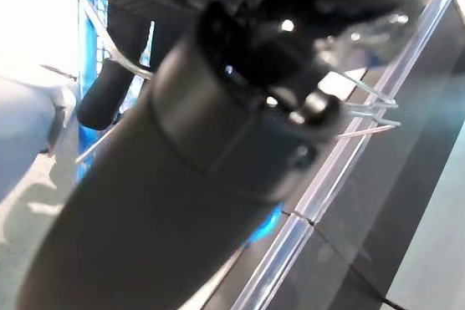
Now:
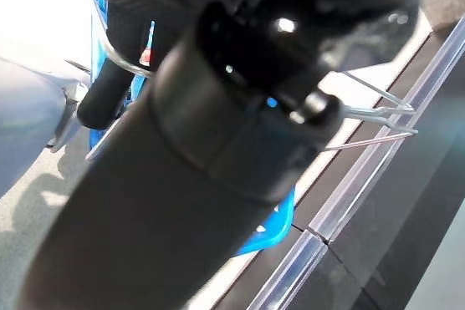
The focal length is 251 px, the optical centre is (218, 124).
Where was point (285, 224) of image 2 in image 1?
hidden
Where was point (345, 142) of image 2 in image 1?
hidden
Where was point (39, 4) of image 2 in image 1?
[10, 9]
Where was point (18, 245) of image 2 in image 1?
[7, 253]
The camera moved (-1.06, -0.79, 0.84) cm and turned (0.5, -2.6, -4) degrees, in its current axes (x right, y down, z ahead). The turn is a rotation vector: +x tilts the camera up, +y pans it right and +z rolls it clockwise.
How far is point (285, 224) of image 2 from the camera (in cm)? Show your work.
Same point in image 1: hidden, so can't triangulate
Depth ≈ 31.0 cm
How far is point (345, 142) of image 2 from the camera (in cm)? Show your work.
Same point in image 1: hidden, so can't triangulate
Depth ≈ 57.9 cm
